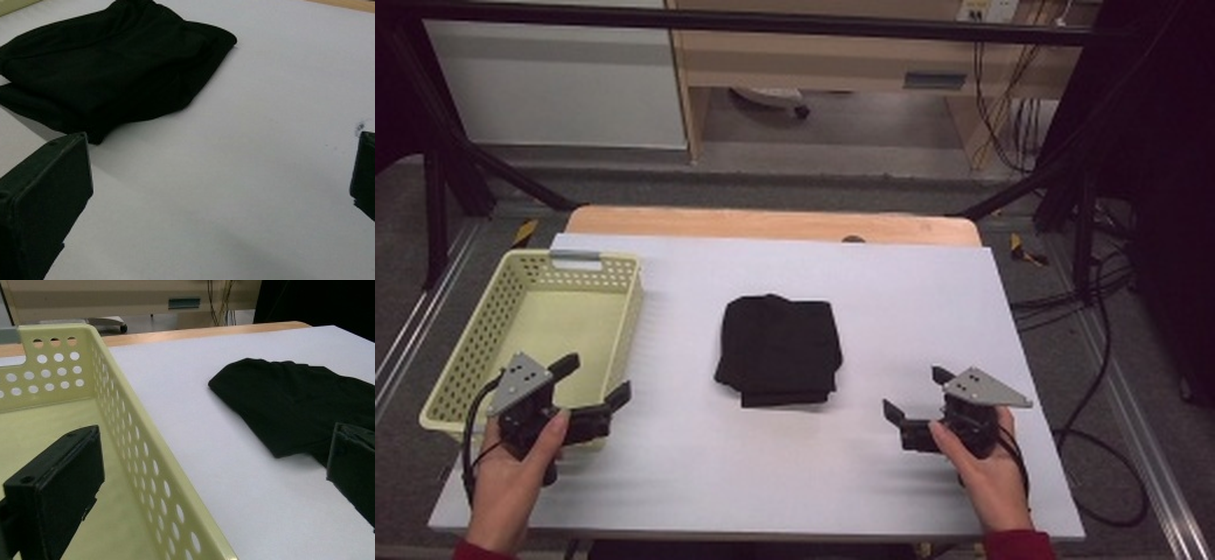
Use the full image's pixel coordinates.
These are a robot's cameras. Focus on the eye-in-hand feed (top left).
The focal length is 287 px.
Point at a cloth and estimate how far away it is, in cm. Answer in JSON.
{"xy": [115, 65], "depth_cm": 22.1}
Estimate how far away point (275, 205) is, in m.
0.157
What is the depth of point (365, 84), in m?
0.231
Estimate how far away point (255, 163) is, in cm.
17.8
